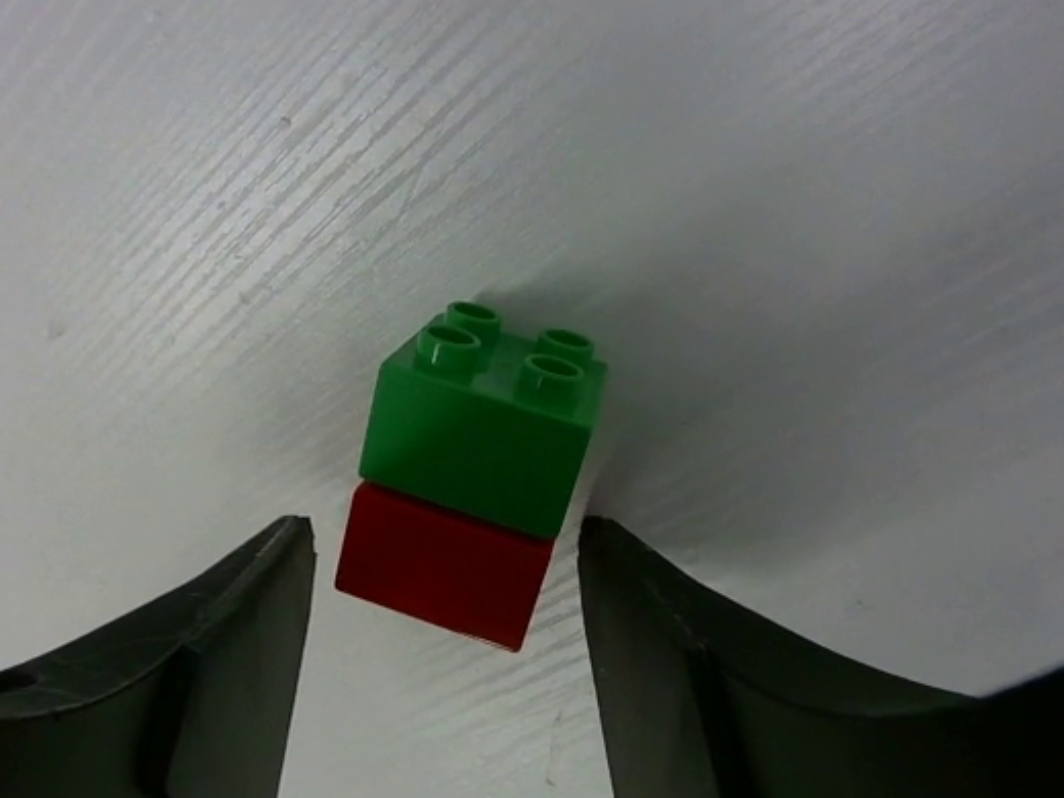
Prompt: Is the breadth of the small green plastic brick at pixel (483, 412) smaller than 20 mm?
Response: nope

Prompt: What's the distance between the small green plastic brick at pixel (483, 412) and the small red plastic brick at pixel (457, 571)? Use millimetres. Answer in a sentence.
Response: The distance of the small green plastic brick at pixel (483, 412) from the small red plastic brick at pixel (457, 571) is about 26 mm.

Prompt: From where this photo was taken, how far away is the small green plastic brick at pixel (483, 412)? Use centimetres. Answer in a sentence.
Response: Seen from the camera, the small green plastic brick at pixel (483, 412) lies at a depth of 11.3 cm.

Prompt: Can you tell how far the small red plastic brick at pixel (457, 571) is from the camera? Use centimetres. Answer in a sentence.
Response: The range from the camera to the small red plastic brick at pixel (457, 571) is 12.3 cm.

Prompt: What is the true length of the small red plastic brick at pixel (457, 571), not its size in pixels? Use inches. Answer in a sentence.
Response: The estimate for the length of the small red plastic brick at pixel (457, 571) is 1.2 in.

